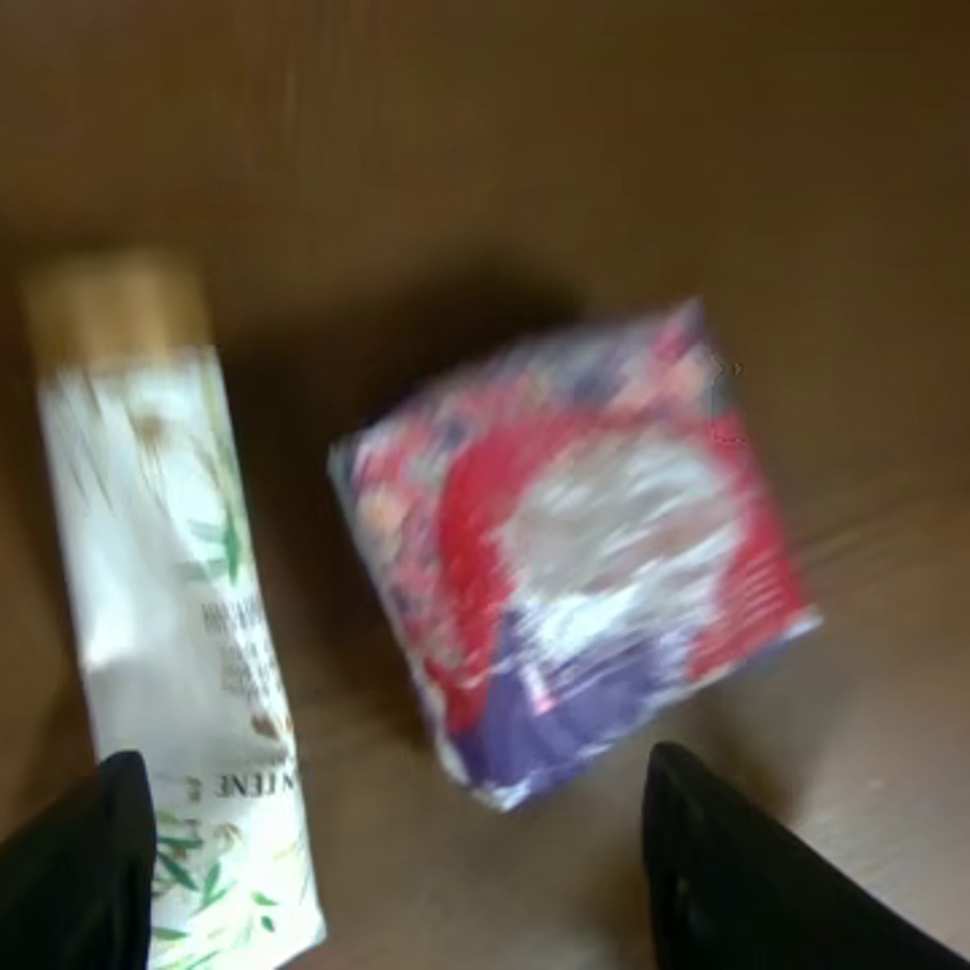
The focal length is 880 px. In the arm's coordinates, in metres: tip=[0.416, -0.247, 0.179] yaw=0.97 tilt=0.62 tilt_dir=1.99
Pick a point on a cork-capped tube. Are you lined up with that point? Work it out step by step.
Cork-capped tube: pixel (111, 300)
Spot straight below the gripper: (209, 643)
Offset right in the picture ≈ -0.027 m
Offset up in the picture ≈ 0.087 m
Picture right, in the arm's axes = (cos(yaw), sin(yaw)) = (cos(0.97), sin(0.97)) = (0.565, 0.825)
Picture up, in the arm's axes = (-sin(yaw), cos(yaw)) = (-0.825, 0.565)
Move = offset right × picture right + offset up × picture up = -0.027 × (0.565, 0.825) + 0.087 × (-0.825, 0.565) = (-0.087, 0.027) m
Target = tip + move = (0.416, -0.247) + (-0.087, 0.027) = (0.329, -0.220) m
Distance to move = √((-0.087)² + 0.027²) = 0.091 m
Lined up (within 0.02 m)? 0.091 ≥ 0.02, so no
